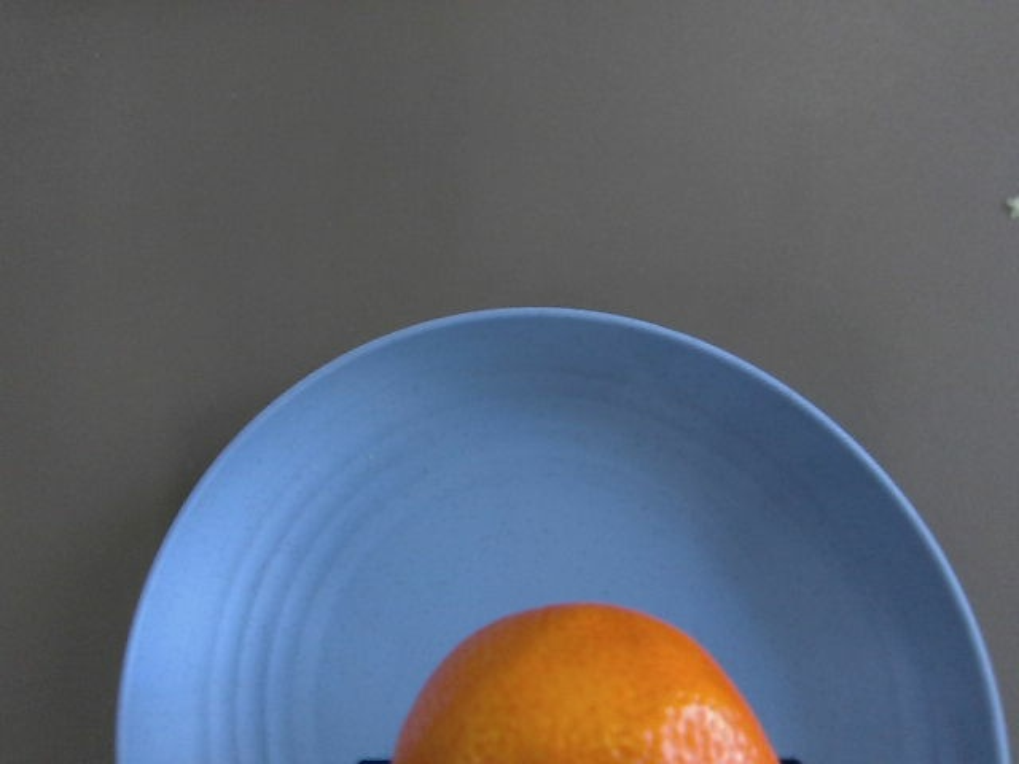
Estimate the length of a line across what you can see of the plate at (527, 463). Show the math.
Physical size ≈ 20.9 cm
Edges: (167, 536), (930, 536)
Size in the image = 930 - 167 = 763 px
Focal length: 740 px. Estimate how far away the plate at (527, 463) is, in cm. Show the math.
Depth = focal length · physical size / size in the image = 740 · 20.9 / 763 = 20.3 cm
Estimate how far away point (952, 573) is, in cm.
19.3
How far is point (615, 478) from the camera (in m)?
0.22
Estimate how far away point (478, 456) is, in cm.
22.5
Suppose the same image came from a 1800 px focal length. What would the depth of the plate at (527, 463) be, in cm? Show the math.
Depth = focal length · physical size / size in the image = 1800 · 20.9 / 763 = 49.3 cm
